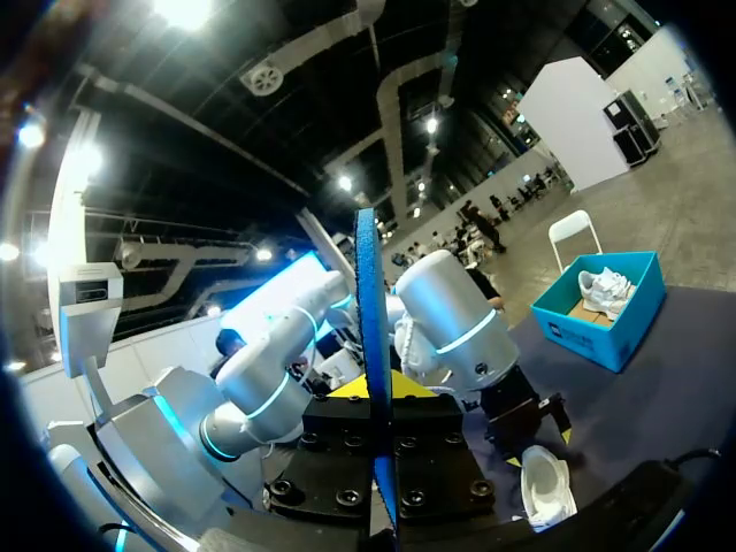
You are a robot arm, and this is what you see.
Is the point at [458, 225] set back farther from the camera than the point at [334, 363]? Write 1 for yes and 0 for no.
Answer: 1
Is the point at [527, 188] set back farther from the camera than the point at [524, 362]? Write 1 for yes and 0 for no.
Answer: 1
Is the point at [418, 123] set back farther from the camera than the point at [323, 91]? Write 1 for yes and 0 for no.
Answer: 1
